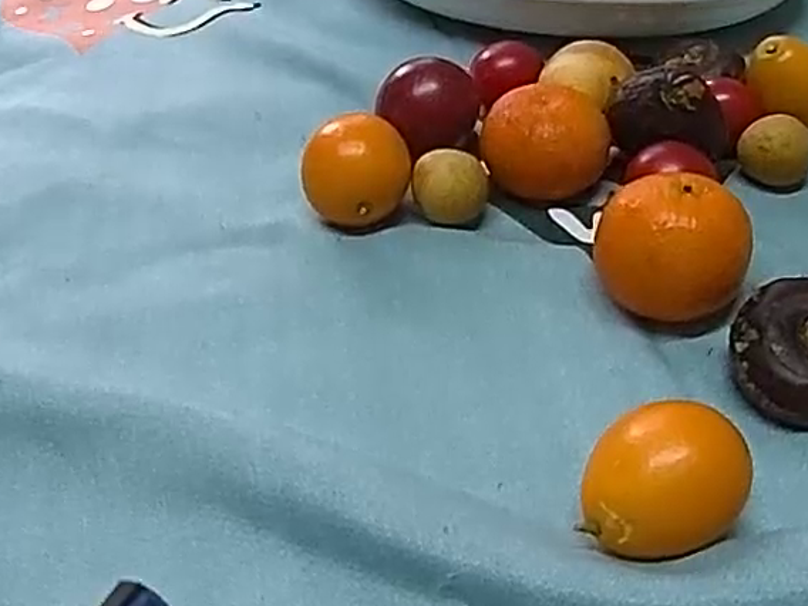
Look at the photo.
Question: If the camera image were flipped horizontally, on which side of the dark brown round fruit at (807, 350) would the small orange at (665, 478) appear, right or left?
Answer: Right

Question: To centre the dark brown round fruit at (807, 350) in the photo, should the camera be panned left or right?
Answer: Right

